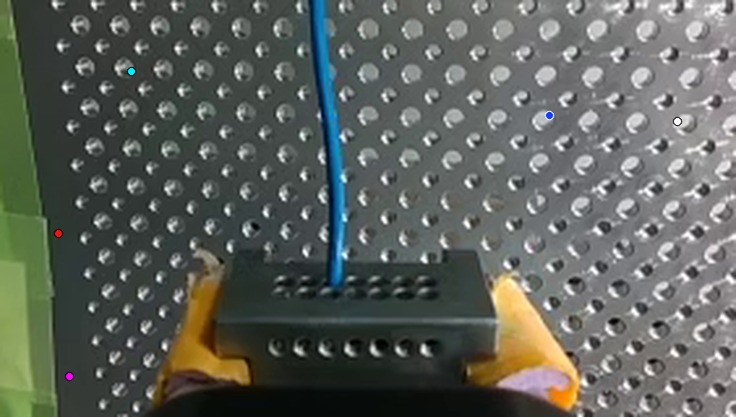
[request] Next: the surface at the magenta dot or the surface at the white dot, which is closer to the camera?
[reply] Going with the surface at the white dot.
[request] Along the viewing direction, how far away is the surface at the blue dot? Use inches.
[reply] The depth is 14.1 inches.
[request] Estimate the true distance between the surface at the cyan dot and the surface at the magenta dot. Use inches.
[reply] It's about 7.1 inches.
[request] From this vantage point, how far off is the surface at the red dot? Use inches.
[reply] 16.3 inches, roughly.
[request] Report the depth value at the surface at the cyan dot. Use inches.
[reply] Depth: 15.0 inches.
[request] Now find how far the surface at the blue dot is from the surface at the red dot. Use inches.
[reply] My estimate is 10.2 inches.
